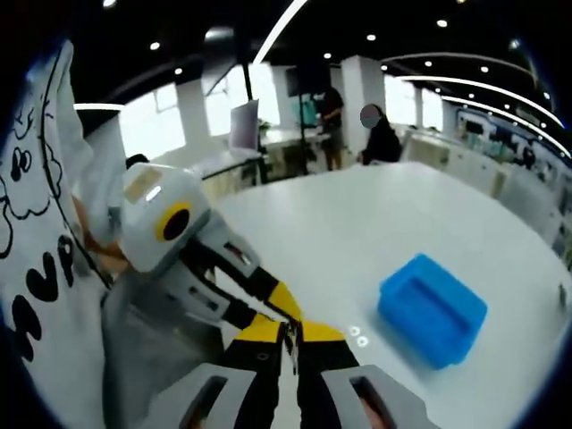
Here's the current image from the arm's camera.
Determine whether point (349, 313) or point (208, 149) is closer to the camera. Reply in plain English.

Closer: point (349, 313)

Not the pixel distance, the real one: how far is point (370, 81) from point (353, 109)? Answer in feet. Reply in plain English.

Approximately 2.5 ft.

From the camera's viewpoint, is point (353, 109) closer in than point (419, 293)?

no

So how far away from us is point (370, 81) in this picture? Answer in feet. Reply in plain English.

It's about 8.9 ft away.

Give me the depth of point (336, 81). Answer in feet. Reply in plain English.

It's 11.2 ft away.

Camera distance of point (153, 152)? Answer in feet. Reply in plain English.

Roughly 10.2 ft.

How far is it from point (419, 293) over to point (349, 313)? Answer in feet. Reply in plain English.

Around 0.4 ft, point to point.

